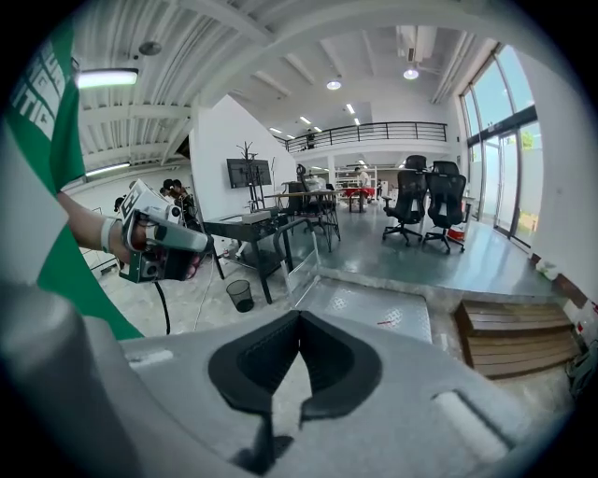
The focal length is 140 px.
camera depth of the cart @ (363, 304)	1.1 meters.
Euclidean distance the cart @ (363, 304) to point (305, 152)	7.3 meters.
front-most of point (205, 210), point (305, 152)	Point (205, 210).
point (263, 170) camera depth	3.4 meters.
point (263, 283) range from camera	1.3 meters.
